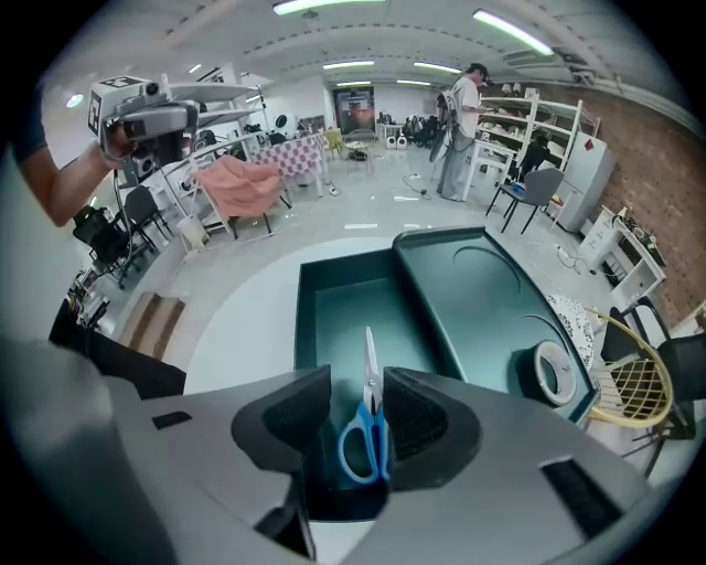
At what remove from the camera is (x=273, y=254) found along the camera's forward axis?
1.48 meters

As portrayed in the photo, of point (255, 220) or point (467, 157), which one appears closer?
point (467, 157)

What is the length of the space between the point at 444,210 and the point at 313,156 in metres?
1.71

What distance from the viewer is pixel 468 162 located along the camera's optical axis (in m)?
1.52

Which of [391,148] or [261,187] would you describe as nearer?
[261,187]

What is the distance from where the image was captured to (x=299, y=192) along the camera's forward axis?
95.20 inches

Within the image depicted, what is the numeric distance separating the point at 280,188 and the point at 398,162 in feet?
9.44

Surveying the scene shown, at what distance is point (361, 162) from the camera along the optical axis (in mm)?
3365

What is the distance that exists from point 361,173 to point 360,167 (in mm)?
524

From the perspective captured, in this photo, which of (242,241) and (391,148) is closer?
(242,241)

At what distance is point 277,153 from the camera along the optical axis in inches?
65.58

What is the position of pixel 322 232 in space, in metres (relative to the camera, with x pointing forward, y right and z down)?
(1.625, -0.328, -0.530)

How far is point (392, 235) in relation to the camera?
1.51m

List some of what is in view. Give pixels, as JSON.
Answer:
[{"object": "lid", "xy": [474, 292]}, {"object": "green box", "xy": [337, 304]}, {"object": "tape roll", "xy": [552, 374]}, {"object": "round white table", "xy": [233, 326]}, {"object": "scissors", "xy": [372, 398]}]

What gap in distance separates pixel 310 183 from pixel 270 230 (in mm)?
1552

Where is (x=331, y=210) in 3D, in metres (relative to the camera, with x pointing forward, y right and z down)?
(1.904, -0.286, -0.900)

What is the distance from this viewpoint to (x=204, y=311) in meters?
1.13

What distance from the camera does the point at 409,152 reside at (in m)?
4.04
